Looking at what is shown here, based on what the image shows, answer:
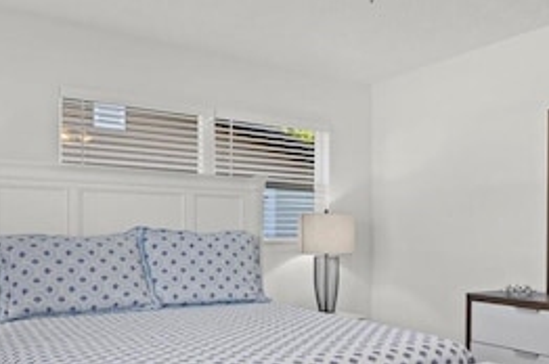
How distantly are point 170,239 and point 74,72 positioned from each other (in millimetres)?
1170

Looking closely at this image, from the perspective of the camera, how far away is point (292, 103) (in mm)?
4619

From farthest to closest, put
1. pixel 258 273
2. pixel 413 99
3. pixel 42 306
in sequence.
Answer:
pixel 413 99, pixel 258 273, pixel 42 306

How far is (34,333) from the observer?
2.69 m

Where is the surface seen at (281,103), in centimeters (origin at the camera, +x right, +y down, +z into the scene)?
(9, -58, 457)

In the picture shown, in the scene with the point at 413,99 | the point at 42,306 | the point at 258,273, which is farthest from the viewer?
the point at 413,99

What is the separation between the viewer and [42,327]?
285cm

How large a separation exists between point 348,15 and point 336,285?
1892mm

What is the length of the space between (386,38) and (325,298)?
6.05 ft

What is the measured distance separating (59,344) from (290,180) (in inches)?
98.1

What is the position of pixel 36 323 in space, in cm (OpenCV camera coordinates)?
(-109, 68, 299)

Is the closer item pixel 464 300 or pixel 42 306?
pixel 42 306

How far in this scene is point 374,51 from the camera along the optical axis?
162 inches

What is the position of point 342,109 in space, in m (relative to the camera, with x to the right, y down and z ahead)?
(0.58, -0.57, 4.84)

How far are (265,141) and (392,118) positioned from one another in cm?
105

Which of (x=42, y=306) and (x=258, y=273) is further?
(x=258, y=273)

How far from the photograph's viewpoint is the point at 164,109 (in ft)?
13.5

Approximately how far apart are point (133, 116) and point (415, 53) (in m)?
1.93

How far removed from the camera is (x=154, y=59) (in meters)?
4.11

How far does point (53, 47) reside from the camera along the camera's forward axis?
3.82 m

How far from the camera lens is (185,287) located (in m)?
3.45

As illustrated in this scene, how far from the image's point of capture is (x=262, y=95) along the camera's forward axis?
449 centimetres

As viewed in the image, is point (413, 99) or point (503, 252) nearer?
point (503, 252)
